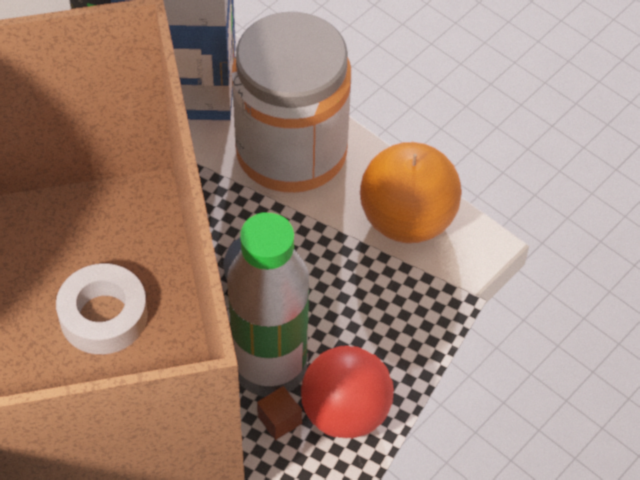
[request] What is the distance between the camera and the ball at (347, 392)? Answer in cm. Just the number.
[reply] 88.8
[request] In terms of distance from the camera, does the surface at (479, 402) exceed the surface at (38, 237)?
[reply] yep
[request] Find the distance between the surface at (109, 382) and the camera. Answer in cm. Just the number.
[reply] 75.8
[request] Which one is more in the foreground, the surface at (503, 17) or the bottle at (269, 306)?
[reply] bottle at (269, 306)
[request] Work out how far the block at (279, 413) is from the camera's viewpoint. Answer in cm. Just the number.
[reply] 91.7
